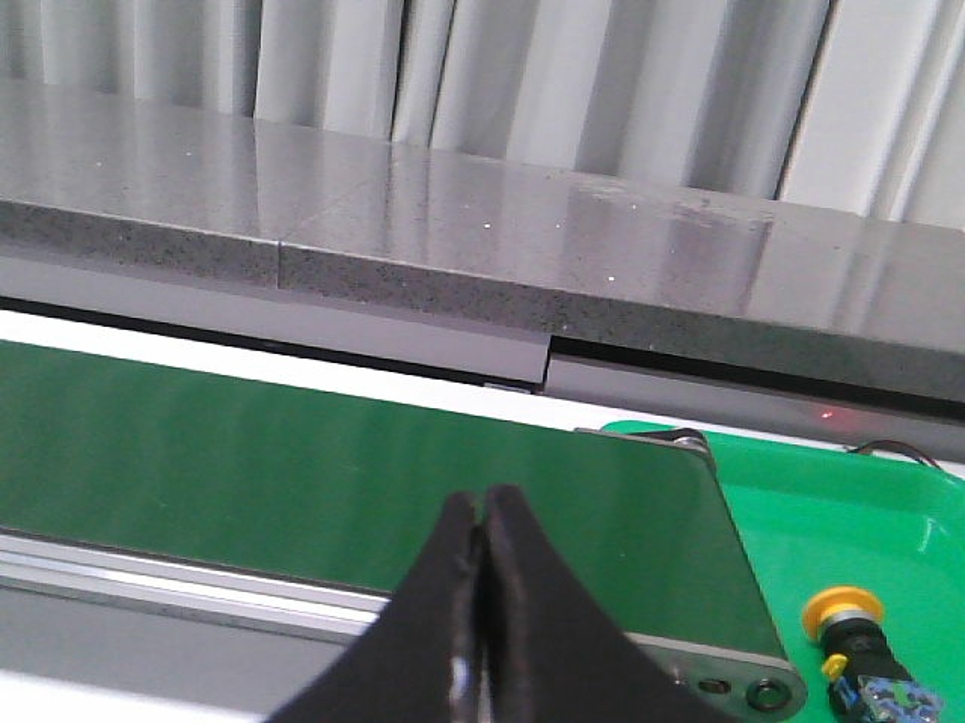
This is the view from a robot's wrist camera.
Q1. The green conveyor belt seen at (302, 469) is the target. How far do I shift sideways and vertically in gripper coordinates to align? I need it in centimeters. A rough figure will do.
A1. left by 9 cm and down by 10 cm

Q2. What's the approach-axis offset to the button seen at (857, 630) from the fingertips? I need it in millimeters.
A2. 182 mm

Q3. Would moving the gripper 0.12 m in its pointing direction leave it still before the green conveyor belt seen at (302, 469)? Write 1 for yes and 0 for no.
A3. 1

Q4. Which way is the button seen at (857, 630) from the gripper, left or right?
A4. right

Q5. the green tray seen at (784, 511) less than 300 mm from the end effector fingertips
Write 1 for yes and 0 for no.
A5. 0

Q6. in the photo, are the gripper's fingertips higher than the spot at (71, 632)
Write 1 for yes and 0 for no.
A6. 1

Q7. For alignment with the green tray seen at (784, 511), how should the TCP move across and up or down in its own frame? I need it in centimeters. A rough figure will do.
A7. right by 20 cm and down by 20 cm

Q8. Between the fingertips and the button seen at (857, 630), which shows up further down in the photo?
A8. the button seen at (857, 630)

